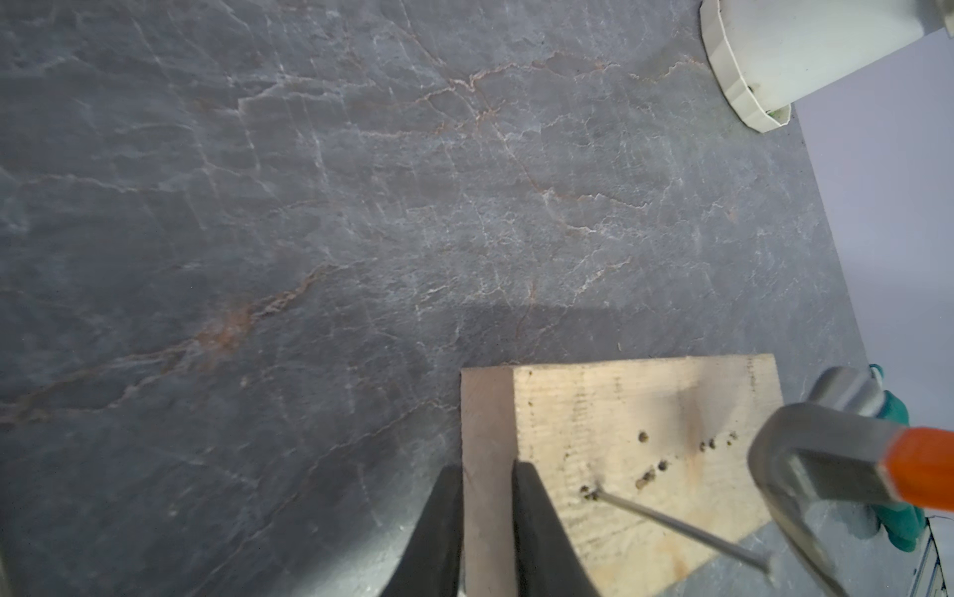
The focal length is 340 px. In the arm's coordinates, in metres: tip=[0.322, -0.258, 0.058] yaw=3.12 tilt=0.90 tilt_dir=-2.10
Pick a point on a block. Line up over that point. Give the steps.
Block: pixel (646, 408)
Going straight down, the gripper lands at: (427, 462)
Offset right in the image ≈ 0.070 m
Offset up in the image ≈ 0.019 m
Image right, in the arm's axes = (cos(yaw), sin(yaw)) = (cos(3.12), sin(3.12)) = (-1.000, 0.022)
Image up, in the arm's axes = (-sin(yaw), cos(yaw)) = (-0.022, -1.000)
Move = offset right × image right + offset up × image up = 0.070 × (-1.000, 0.022) + 0.019 × (-0.022, -1.000) = (-0.070, -0.017) m
Target = tip + move = (0.322, -0.258) + (-0.070, -0.017) = (0.252, -0.275) m
Distance to move = √((-0.070)² + (-0.017)²) = 0.072 m
Lined up already (within 0.02 m)? 0.072 ≥ 0.02, so no
